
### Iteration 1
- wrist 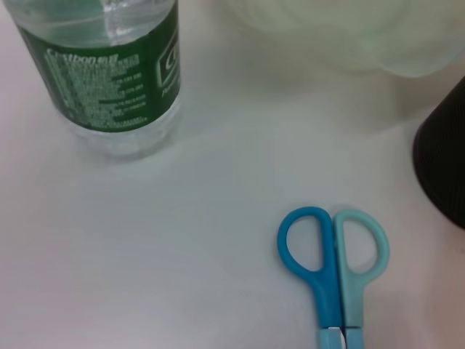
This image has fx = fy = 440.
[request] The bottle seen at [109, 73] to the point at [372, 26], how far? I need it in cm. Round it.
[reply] 17 cm
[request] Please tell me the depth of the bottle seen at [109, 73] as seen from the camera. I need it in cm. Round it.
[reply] 16 cm

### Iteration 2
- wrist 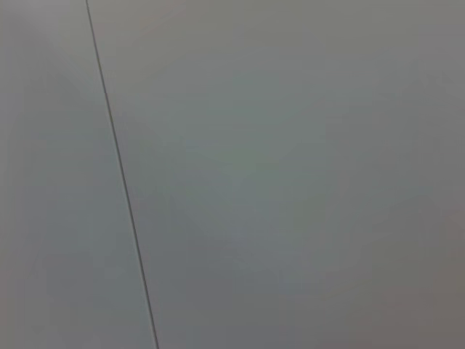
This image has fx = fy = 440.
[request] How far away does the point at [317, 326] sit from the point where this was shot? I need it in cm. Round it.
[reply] 34 cm
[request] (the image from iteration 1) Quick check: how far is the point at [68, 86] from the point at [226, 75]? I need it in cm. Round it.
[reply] 10 cm

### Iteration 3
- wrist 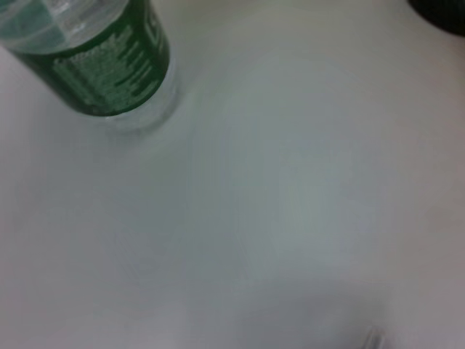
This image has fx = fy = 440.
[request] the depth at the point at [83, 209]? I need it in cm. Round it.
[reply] 22 cm
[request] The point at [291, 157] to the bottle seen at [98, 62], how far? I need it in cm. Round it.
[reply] 10 cm
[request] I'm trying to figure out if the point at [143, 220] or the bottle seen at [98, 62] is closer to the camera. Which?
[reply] The bottle seen at [98, 62]
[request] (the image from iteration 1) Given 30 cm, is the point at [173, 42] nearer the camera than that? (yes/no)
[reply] Yes
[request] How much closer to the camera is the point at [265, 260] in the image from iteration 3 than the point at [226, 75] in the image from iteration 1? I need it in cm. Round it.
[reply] 4 cm
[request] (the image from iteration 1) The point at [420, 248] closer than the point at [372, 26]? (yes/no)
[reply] Yes
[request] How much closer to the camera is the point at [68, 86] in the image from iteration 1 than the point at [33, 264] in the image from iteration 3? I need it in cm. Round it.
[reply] 5 cm
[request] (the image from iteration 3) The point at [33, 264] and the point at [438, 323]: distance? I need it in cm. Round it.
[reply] 18 cm
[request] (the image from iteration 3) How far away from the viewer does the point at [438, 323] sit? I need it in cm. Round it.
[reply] 19 cm
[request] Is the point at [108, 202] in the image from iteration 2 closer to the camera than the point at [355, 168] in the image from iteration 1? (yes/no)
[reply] No
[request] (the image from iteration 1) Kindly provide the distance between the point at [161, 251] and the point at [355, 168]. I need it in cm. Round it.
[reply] 10 cm
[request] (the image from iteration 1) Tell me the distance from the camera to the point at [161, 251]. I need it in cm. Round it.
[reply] 20 cm
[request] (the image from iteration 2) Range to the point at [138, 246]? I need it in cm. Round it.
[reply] 46 cm
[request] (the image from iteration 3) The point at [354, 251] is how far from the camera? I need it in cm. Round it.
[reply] 20 cm
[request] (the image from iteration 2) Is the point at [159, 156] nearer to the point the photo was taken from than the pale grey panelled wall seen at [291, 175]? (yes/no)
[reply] No
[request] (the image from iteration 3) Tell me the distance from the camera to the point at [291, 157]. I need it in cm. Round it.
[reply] 22 cm
